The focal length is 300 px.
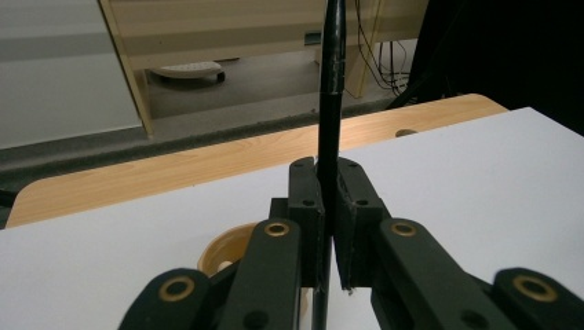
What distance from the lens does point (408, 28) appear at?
1.624m

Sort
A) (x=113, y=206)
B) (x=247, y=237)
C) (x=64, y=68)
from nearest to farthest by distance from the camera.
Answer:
1. (x=247, y=237)
2. (x=113, y=206)
3. (x=64, y=68)

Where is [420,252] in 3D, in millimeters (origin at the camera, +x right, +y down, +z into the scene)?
(27, 19, 63)

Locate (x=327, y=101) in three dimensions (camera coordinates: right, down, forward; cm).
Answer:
(1.0, -1.8, 8.6)

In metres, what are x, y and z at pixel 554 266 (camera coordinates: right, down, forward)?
(0.265, 0.103, 0.298)

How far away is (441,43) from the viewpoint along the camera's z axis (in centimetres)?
131.7

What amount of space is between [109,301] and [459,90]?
5.143 ft

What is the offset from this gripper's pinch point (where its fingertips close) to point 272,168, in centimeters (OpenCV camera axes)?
(-3.6, -0.1, 27.3)

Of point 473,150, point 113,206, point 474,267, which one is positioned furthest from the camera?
point 473,150

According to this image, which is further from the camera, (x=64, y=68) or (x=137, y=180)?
(x=64, y=68)

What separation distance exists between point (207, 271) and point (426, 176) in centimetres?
30.6

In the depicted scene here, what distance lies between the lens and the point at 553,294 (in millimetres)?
54

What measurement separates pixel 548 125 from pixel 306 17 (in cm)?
113.8

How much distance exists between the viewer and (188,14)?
1183 mm

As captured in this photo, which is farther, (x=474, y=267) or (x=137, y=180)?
(x=137, y=180)

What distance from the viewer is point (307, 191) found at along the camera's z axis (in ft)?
0.279

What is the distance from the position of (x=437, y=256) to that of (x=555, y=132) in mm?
590

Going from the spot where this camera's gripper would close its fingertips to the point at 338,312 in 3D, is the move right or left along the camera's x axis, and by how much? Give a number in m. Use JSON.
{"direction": "right", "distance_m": 0.029}

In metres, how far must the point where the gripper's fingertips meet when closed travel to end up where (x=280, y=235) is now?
0.046

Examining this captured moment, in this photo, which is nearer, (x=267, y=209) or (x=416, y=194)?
(x=267, y=209)

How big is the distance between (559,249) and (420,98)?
1343 millimetres

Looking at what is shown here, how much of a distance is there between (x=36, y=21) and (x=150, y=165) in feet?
3.258

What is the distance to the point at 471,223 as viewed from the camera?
0.334m

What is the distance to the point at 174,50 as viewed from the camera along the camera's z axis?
124.7 cm

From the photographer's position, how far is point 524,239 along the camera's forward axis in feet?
1.051

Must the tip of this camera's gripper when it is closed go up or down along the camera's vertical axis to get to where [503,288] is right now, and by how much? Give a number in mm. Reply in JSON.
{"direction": "down", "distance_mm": 17}

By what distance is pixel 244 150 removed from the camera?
1.448 feet
